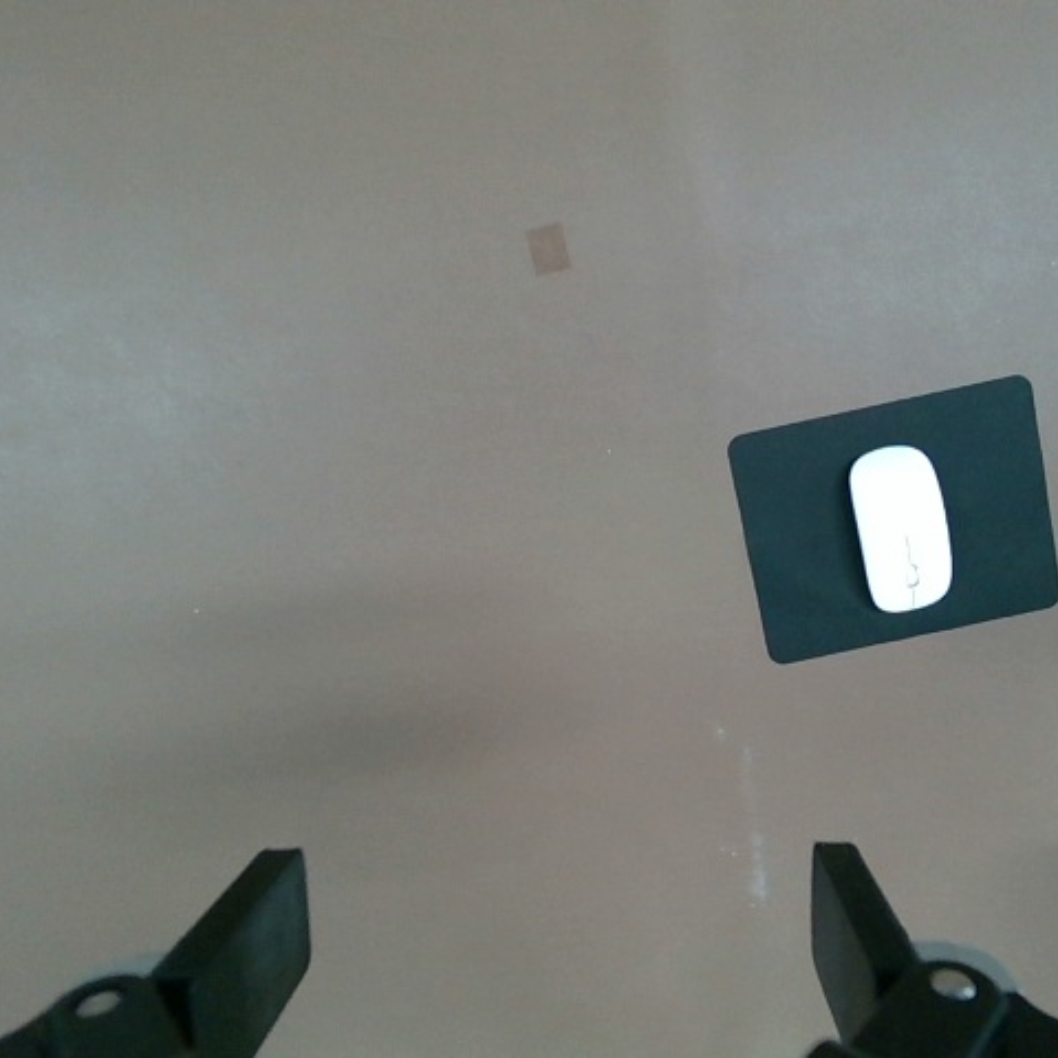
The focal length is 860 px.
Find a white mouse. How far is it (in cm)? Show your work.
Location: (898, 497)
Edges: (886, 449), (918, 607)
Size in the image = √((918 − 886)² + (607 − 449)²) = 161 px
Physical size ≈ 11.2 cm
Distance = focal length × physical size / size in the image = 860 × 11.2 / 161 = 59.8 cm
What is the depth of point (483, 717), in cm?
61.2
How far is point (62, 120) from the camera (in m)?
0.54
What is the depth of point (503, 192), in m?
0.55
